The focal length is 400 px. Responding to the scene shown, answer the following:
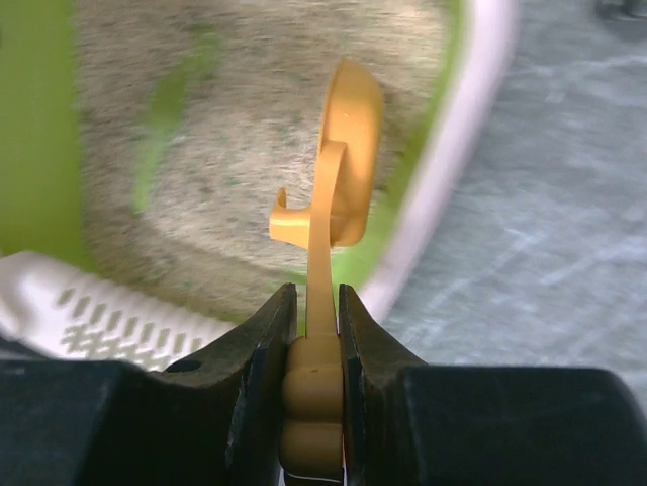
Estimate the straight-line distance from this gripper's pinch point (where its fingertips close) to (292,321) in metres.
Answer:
0.047

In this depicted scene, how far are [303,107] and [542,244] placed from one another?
22.6 centimetres

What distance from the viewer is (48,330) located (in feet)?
0.873

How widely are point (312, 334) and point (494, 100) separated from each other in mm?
255

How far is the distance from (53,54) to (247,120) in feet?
0.451

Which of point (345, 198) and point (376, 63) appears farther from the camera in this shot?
point (376, 63)

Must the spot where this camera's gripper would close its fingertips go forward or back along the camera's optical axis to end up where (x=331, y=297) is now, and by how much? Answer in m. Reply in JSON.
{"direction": "back", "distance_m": 0.023}

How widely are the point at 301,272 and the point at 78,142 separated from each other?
20.2cm

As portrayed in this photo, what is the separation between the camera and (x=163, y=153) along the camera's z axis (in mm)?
306

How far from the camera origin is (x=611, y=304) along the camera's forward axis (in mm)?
352

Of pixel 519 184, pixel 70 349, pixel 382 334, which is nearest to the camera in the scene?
pixel 382 334

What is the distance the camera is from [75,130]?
0.295 meters

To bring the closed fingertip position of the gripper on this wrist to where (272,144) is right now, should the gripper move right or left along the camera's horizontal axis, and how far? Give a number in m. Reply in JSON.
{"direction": "left", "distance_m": 0.040}

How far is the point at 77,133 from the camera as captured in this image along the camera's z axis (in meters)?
0.296

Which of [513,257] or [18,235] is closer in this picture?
[18,235]

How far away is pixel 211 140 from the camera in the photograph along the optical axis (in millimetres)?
301

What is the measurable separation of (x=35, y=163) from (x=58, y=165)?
14 mm

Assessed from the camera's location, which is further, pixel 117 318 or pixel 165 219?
pixel 165 219

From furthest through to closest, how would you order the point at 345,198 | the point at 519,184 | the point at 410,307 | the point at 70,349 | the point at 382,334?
1. the point at 410,307
2. the point at 519,184
3. the point at 70,349
4. the point at 345,198
5. the point at 382,334

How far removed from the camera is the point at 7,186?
0.279 metres

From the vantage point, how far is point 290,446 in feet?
0.251

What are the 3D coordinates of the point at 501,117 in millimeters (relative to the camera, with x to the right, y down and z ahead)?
(127, -92, 294)

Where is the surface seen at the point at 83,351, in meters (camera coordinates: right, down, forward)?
(-0.171, 0.076, 0.270)

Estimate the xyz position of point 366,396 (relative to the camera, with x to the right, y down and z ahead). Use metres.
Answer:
(0.003, 0.013, 0.032)

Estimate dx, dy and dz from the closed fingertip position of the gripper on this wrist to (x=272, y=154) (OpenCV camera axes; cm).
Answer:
(-4.0, -8.5, 15.6)

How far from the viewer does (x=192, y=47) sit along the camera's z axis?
274 mm

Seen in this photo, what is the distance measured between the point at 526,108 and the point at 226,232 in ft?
0.826
